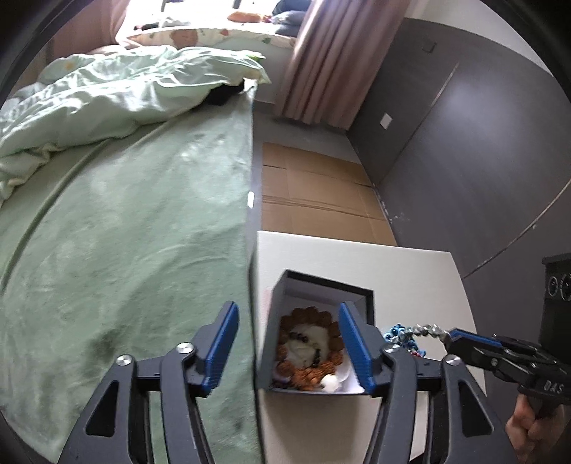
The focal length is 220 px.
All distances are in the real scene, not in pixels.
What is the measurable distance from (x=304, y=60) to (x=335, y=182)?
84.4 cm

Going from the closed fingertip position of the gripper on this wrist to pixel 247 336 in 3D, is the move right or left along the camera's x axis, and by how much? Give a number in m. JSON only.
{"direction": "left", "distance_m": 0.044}

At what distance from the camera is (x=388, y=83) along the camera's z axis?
1.007 meters

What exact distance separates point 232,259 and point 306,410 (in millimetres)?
201

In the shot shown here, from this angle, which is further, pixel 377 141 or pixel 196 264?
pixel 377 141

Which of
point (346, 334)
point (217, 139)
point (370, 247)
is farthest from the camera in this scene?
point (217, 139)

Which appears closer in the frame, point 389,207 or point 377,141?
point 389,207

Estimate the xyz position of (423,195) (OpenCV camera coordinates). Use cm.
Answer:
(63.7, -24.7, 86.6)

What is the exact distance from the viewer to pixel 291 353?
217mm

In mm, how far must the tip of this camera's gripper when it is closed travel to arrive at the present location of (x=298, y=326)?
117

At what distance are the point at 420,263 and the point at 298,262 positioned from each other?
0.810 ft

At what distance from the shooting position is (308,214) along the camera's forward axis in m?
0.971

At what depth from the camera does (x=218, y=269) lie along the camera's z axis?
0.255 m

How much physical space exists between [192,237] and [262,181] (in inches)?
31.58

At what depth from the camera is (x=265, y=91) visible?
1280 mm

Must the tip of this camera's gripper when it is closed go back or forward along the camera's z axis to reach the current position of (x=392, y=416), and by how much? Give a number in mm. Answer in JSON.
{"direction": "back", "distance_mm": 87}

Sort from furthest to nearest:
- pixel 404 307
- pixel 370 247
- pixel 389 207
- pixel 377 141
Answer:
1. pixel 377 141
2. pixel 389 207
3. pixel 370 247
4. pixel 404 307

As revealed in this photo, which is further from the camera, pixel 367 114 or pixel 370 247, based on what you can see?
pixel 367 114

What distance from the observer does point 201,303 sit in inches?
8.86

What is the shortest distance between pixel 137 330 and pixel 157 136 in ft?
1.229

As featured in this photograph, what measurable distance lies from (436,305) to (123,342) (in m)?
0.468

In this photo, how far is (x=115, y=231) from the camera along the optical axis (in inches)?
9.06

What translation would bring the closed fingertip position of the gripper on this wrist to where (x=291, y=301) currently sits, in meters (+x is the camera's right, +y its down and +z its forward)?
(0.005, 0.026, 0.120)

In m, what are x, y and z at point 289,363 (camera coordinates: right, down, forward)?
(0.002, 0.115, 0.198)

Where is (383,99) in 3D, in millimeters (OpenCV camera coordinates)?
(622, -964, 1088)

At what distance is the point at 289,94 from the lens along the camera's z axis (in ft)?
3.997

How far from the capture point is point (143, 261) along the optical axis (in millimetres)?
223
